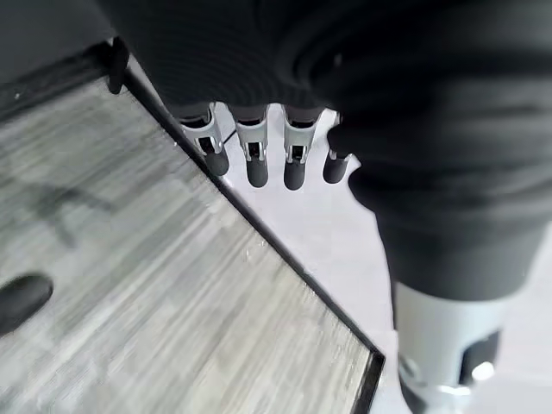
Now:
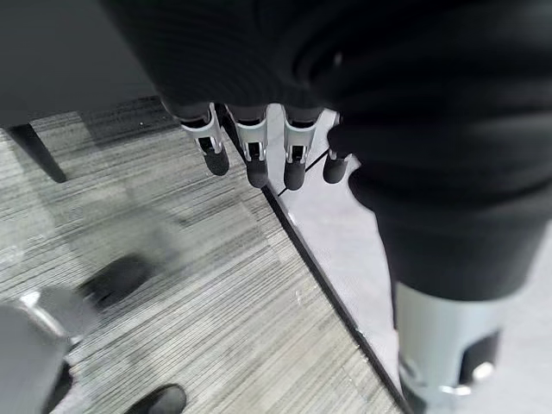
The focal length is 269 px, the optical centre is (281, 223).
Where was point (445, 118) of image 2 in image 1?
on the gripper
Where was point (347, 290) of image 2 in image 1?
[292, 240]
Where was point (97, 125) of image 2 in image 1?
out of view
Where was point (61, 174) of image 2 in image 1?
out of view
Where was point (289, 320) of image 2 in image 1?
[245, 278]
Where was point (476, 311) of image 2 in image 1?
on the gripper
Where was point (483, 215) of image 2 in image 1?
on the gripper
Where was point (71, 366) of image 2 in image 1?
hidden
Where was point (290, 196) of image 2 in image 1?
hidden
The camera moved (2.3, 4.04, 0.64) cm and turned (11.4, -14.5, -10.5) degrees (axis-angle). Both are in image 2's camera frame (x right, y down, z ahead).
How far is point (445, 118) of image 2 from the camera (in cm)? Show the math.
Match in image 1: it moves with the camera, so can't triangulate
Estimated depth ~ 4.5 cm
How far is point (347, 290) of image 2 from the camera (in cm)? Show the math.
Match in image 1: (292, 240)
Lens distortion: small
Corrected for the turn = (292, 240) rotated by (-11.4, 14.5, 10.5) degrees = (355, 306)
Shift in y = 306 - 290 = 16 px
Pixels from centre = 306 - 223 = 83 px
Depth = (focal length * move down - pixels from centre * move ahead) / shift = (269 * 4.04 - 83 * 0.64) / 16 = (1086.76 - 53.12) / 16 = 1033.64 / 16 = 64.6 cm
